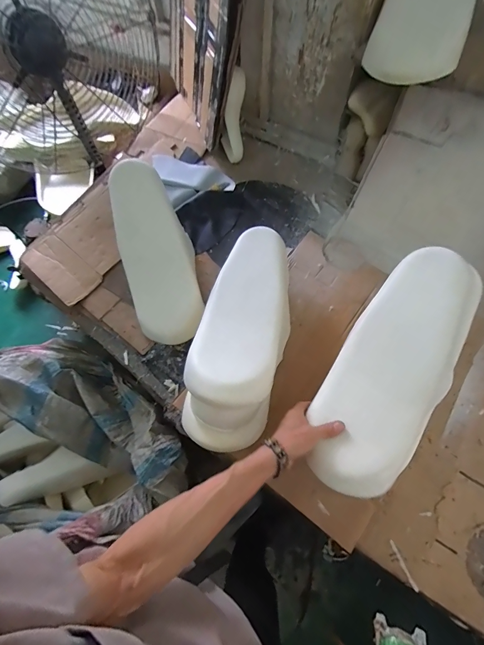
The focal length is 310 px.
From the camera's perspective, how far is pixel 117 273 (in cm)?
86.5

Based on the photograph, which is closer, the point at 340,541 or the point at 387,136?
the point at 340,541

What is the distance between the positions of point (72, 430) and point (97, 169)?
932 mm

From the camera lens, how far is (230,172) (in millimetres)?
990

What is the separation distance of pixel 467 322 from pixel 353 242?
399mm

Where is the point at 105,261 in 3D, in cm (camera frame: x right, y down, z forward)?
(-38.5, -17.2, 87.0)

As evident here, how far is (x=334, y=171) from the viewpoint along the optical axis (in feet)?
3.167

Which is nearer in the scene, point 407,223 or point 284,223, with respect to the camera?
point 407,223

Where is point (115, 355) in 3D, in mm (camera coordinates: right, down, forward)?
(-334, 86, 817)

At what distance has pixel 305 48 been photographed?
79.0 centimetres

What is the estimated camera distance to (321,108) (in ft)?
2.858

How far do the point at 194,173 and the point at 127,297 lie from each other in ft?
1.527

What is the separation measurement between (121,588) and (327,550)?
3.804 ft

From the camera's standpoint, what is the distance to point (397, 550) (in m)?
0.603

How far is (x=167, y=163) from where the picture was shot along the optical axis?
99.5 cm

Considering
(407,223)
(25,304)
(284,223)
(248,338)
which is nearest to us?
(248,338)

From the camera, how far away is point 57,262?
87.9cm

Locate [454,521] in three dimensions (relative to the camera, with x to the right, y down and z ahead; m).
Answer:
(0.420, 0.393, 0.610)

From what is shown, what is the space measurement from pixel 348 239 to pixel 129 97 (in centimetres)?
100.0

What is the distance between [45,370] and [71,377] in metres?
0.089

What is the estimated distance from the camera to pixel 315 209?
3.009 ft

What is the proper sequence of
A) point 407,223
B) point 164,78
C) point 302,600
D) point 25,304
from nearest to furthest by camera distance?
point 407,223 < point 302,600 < point 164,78 < point 25,304

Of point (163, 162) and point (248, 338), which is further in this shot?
point (163, 162)
